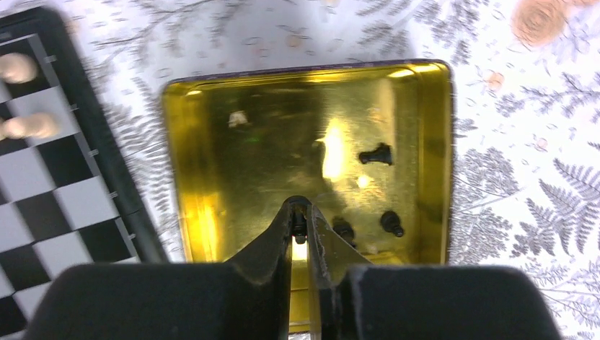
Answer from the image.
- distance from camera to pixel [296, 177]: 235mm
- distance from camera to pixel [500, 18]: 222mm
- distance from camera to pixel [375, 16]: 218mm
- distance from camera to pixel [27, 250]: 225mm
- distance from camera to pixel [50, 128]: 203mm
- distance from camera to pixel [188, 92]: 192mm
